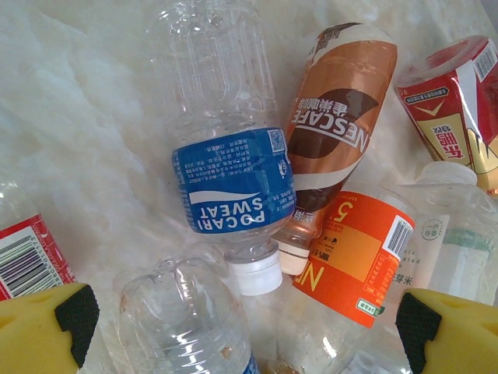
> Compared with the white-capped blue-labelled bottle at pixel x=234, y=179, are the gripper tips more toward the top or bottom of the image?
bottom
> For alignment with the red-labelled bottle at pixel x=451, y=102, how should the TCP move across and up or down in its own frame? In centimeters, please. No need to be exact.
right: 17 centimeters, up: 3 centimeters
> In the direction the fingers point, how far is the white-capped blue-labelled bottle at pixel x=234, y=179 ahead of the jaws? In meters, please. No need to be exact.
around 0.07 meters
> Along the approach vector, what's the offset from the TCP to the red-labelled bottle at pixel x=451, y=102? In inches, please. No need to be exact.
around 7 inches
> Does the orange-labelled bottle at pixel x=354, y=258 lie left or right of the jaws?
right
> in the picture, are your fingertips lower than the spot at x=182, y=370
no
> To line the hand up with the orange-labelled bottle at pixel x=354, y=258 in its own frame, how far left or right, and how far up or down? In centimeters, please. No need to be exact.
right: 7 centimeters, down: 5 centimeters
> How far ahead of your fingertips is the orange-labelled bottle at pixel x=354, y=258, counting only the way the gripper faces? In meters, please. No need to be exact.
around 0.09 meters
